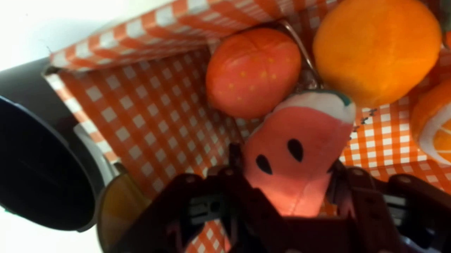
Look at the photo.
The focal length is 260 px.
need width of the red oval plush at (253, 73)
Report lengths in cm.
around 5.1 cm
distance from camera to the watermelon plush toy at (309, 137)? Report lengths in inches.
around 4.8 in
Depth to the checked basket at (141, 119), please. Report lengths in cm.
around 12.3 cm
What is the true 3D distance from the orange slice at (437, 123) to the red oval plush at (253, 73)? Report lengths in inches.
around 3.8 in
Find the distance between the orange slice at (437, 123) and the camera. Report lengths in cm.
around 13.2 cm
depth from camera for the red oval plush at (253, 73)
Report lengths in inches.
around 4.9 in
